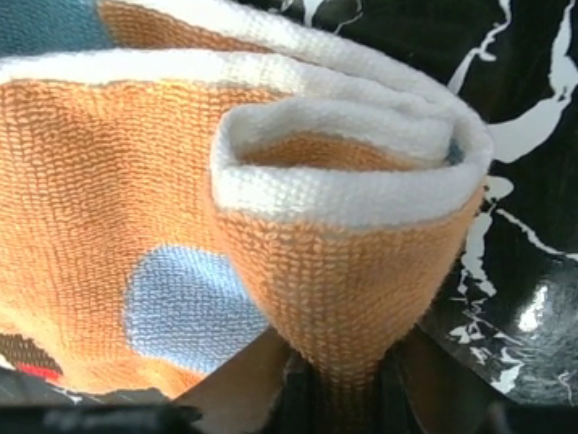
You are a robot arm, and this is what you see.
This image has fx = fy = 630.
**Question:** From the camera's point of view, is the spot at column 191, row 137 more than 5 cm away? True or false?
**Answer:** true

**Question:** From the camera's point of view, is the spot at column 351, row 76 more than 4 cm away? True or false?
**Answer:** true

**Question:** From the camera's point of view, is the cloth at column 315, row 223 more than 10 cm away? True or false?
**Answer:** false

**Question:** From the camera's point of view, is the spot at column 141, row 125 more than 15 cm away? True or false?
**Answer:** false

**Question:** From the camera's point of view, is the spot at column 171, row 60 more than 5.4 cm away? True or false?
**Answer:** true

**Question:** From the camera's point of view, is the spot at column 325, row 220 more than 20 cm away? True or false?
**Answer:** false

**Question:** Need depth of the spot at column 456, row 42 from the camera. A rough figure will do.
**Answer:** ~10 cm

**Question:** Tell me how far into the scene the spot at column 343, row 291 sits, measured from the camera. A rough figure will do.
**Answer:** ~9 cm

